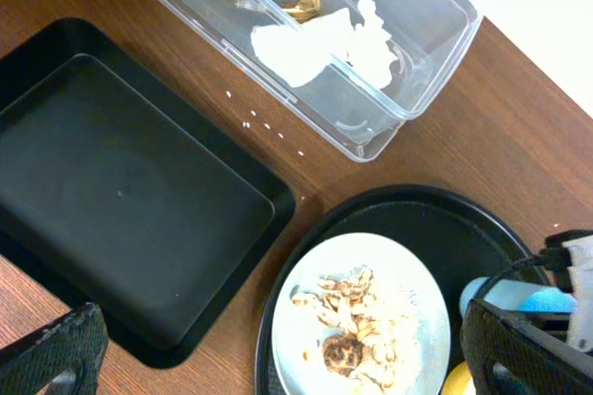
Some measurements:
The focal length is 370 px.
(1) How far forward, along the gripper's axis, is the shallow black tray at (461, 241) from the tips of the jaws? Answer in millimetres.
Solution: Around 288 millimetres to go.
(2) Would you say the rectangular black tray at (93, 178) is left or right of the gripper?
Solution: Left, I think.
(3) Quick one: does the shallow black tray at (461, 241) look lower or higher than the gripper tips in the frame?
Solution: In the frame, the shallow black tray at (461, 241) appears higher than the gripper tips.
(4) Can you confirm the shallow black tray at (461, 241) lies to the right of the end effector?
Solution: yes
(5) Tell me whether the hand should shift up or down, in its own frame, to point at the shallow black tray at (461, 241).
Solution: For pointing at the shallow black tray at (461, 241), the required vertical shift in the end effector's frame is down.
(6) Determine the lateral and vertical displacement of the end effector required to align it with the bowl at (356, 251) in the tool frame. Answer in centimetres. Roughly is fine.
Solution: The alignment correction needed for the bowl at (356, 251) in the tool frame is 7 centimetres right and 15 centimetres down.
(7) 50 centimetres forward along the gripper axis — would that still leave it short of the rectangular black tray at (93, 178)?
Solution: no
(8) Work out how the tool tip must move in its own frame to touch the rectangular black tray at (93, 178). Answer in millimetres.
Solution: Move 173 millimetres left, 63 millimetres down and 230 millimetres forward.
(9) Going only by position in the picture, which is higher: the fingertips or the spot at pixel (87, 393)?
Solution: The fingertips are higher in the picture.
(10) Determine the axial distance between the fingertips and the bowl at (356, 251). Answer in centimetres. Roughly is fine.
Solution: 24 centimetres along the approach axis.
